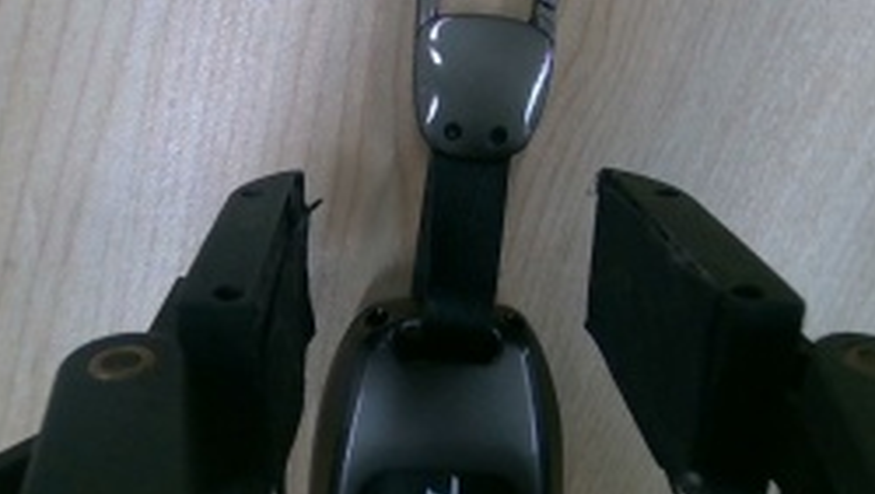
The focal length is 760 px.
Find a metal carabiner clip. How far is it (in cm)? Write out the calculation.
Pixel: (481, 61)
Edge pixels: (417, 5), (553, 16)
Span in the image = sqrt((553 - 417)^2 + (16 - 5)^2) = 136 px
Actual span ≈ 2.0 cm
Depth = focal length * actual span / span in the image = 760 * 2.0 / 136 = 11.2 cm
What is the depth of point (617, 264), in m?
0.093
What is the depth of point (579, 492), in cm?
13.8
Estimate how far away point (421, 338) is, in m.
0.116
